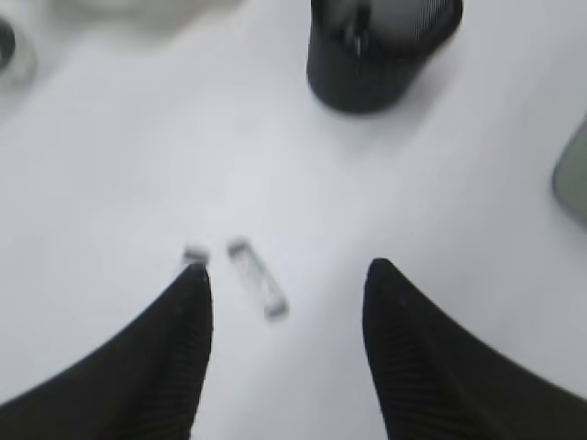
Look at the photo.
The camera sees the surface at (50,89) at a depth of 33 centimeters.
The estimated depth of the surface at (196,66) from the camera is 33 centimeters.
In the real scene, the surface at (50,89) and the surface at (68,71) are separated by 2 centimeters, point to point.
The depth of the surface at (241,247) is 31 centimeters.
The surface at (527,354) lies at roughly 30 centimeters from the camera.
